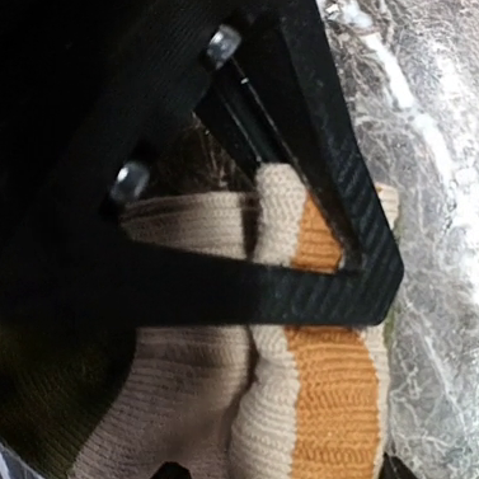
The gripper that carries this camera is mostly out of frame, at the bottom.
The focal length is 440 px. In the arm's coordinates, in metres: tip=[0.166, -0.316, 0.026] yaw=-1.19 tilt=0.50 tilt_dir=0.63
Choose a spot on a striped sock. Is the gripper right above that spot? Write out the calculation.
Striped sock: at (308, 451)
Going straight down, the gripper lands at: (280, 476)
Error right in the picture: about 0.007 m
Error up in the picture: about 0.013 m
Picture right, in the arm's axes = (cos(yaw), sin(yaw)) = (cos(-1.19), sin(-1.19)) = (0.372, -0.928)
Picture up, in the arm's axes = (-sin(yaw), cos(yaw)) = (0.928, 0.372)
Move = error right * picture right + error up * picture up = 0.007 * (0.372, -0.928) + 0.013 * (0.928, 0.372) = (0.015, -0.002) m
Goal = tip + move = (0.166, -0.316) + (0.015, -0.002) = (0.181, -0.318) m
Length of the move = sqrt(0.015^2 + (-0.002)^2) = 0.015 m
Lined up (within 0.02 m)? 0.015 < 0.02, so yes
